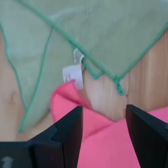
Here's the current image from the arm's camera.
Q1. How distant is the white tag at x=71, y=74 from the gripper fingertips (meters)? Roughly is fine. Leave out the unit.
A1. 0.18

